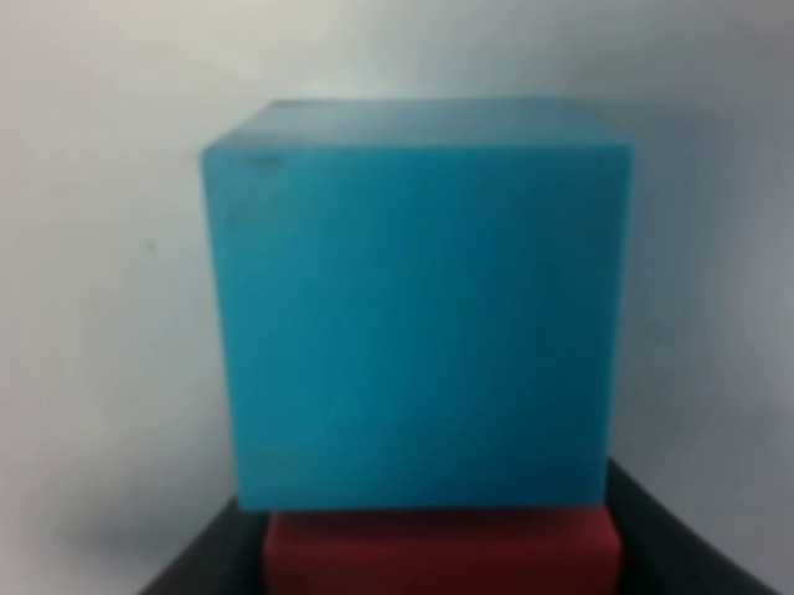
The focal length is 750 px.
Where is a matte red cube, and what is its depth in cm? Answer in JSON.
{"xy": [441, 552], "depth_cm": 8.8}
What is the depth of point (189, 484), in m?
0.130
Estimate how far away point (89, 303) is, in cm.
11.8
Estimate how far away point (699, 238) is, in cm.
11.5
